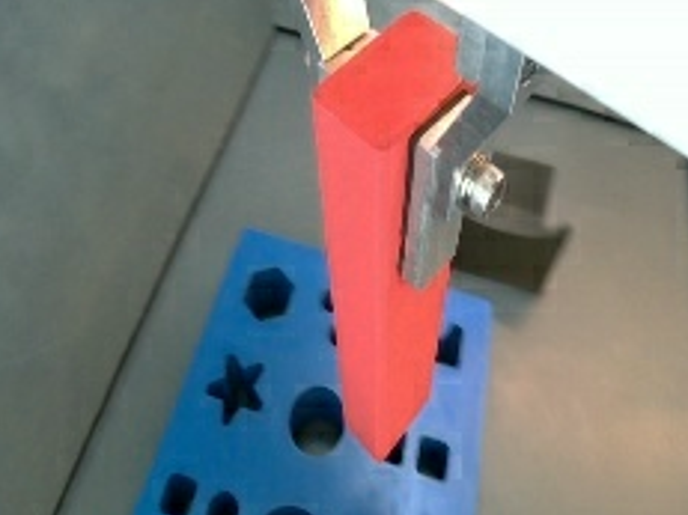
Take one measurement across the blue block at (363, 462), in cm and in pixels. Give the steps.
Real span ≈ 22.4 cm
Edge pixels: (183, 393), (475, 505)
Apparent span = sqrt((475 - 183)^2 + (505 - 393)^2) = 313 px
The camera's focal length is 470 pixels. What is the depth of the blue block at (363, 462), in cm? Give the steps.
Distance from the camera = focal length * real span / apparent span = 470 * 22.4 / 313 = 33.6 cm
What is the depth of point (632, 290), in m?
0.472
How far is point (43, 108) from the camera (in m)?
0.365
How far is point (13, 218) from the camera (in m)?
0.349
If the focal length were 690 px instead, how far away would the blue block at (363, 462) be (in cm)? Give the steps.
Distance from the camera = focal length * real span / apparent span = 690 * 22.4 / 313 = 49.4 cm
